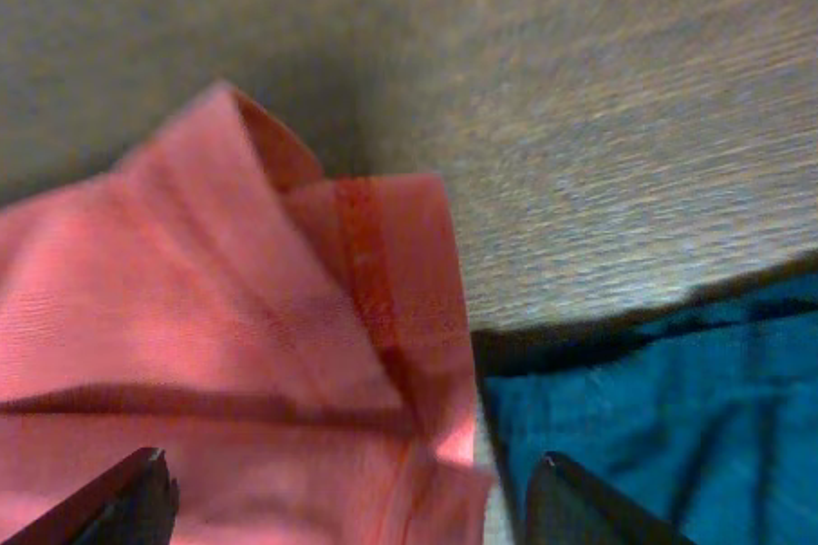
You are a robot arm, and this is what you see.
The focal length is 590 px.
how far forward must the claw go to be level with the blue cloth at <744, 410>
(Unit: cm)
roughly 2.4 cm
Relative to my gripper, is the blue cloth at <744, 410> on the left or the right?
right
